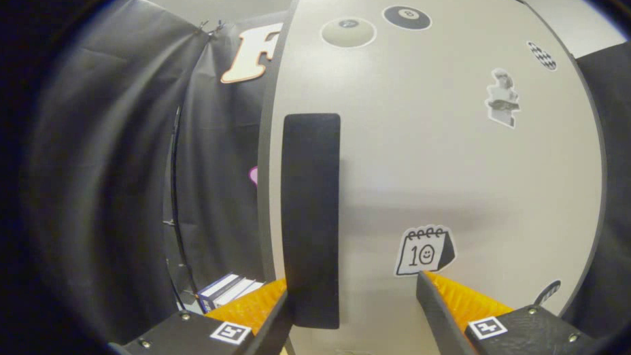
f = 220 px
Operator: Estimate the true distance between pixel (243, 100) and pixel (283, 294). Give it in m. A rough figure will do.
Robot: about 0.79 m
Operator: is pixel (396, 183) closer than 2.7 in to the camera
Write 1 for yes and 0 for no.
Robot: 0
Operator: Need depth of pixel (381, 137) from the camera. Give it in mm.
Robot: about 143 mm
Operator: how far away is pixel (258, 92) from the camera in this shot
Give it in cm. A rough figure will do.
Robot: about 75 cm
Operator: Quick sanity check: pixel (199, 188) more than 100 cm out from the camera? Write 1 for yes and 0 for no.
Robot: 0
